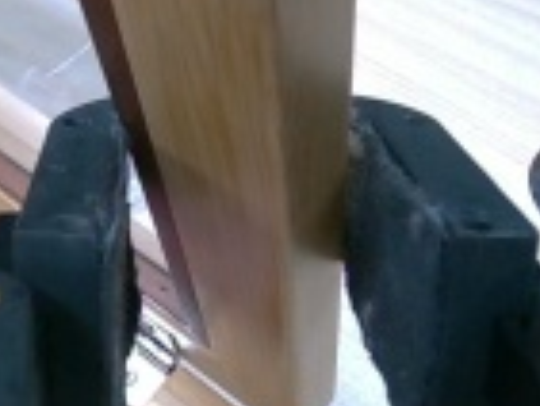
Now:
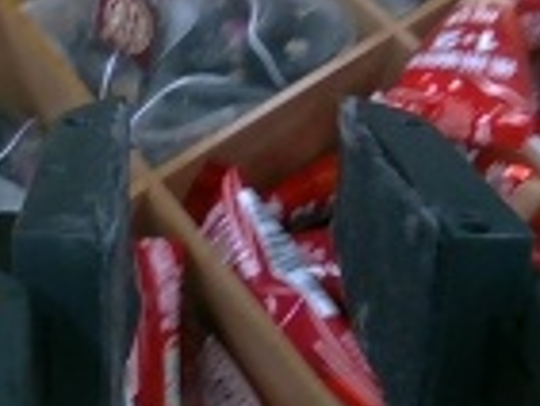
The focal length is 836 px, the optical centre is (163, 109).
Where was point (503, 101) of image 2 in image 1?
out of view
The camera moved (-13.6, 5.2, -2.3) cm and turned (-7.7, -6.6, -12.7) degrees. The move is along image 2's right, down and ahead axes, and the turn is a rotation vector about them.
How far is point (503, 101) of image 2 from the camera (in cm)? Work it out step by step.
In image 1: out of view, so can't triangulate
Estimated depth ≈ 15.9 cm
